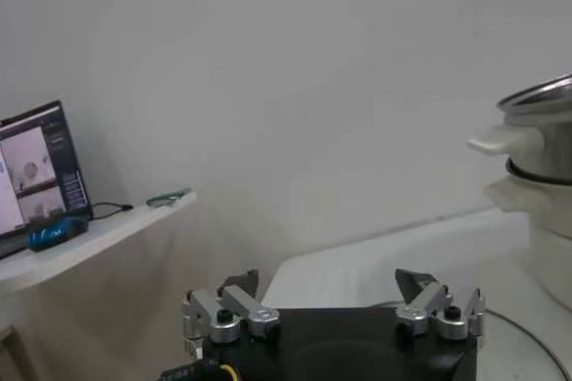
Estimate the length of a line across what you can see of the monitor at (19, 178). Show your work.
Physical size ≈ 23.0 cm
Opposite edges: (4, 120), (31, 222)
Size in pixels = sqrt((31 - 4)^2 + (222 - 120)^2) = 106 px
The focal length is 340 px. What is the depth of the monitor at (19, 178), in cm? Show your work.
Distance from the camera = focal length * physical size / size in pixels = 340 * 23.0 / 106 = 73.8 cm
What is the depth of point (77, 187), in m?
0.717
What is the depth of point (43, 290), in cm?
92.2
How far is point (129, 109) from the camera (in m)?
0.754
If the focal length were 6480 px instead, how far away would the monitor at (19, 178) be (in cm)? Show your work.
Distance from the camera = focal length * physical size / size in pixels = 6480 * 23.0 / 106 = 1406.0 cm
